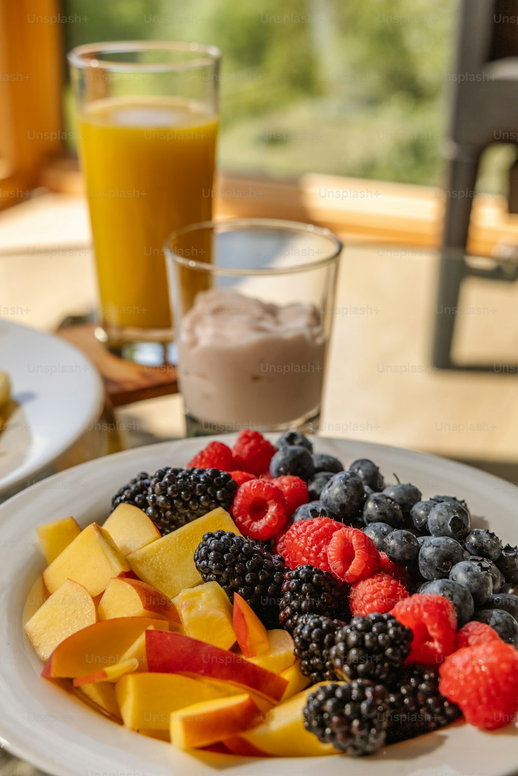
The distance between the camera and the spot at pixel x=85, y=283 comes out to 73.9 cm.
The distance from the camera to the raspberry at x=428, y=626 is 38.2 cm.
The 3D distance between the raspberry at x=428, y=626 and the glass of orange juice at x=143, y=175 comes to 30.1 cm.
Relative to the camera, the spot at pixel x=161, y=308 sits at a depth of 63.3 cm.
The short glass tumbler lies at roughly 54.9 cm from the camera.
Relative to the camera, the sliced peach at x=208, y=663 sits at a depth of 38.2 cm.
